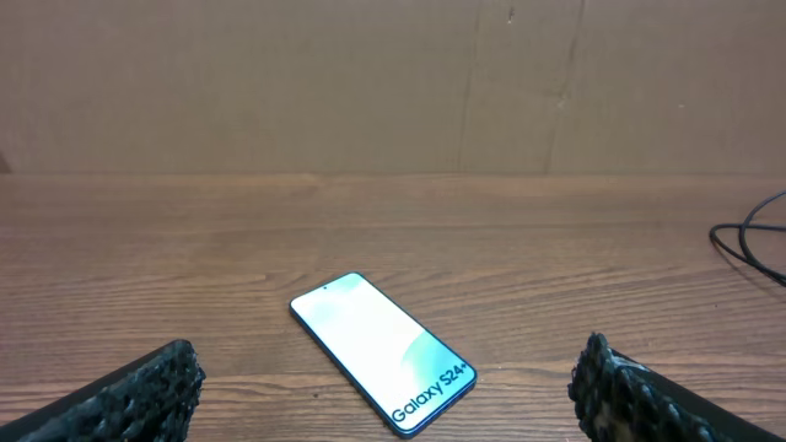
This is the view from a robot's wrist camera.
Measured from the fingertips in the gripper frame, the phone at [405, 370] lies 0.9 centimeters to the right, 15.5 centimeters down and 14.5 centimeters forward.
